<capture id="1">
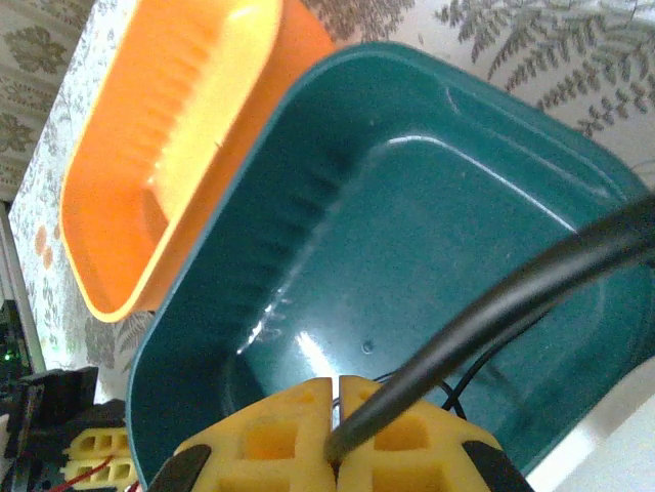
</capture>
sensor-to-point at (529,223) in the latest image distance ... 16.7 cm.
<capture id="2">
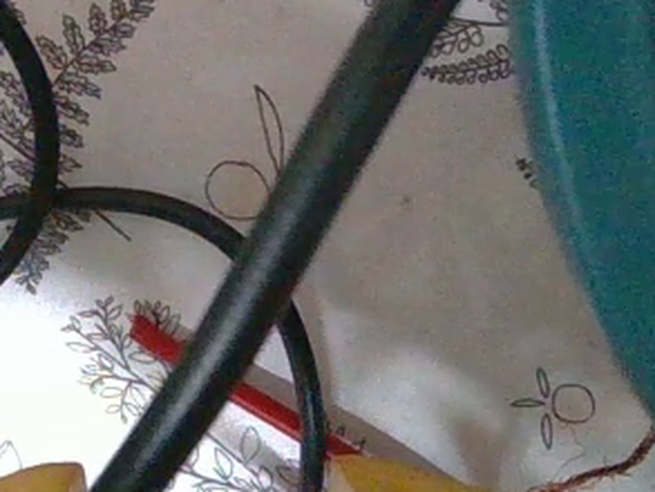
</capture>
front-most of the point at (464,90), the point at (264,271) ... The point at (264,271).
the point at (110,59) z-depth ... 10.7 cm.
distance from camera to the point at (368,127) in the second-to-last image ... 20.8 cm.
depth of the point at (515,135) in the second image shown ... 11.1 cm.
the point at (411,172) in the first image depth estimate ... 20.3 cm.
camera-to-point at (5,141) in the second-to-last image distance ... 61.7 cm.
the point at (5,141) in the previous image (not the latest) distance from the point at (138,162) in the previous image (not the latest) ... 44.8 cm.
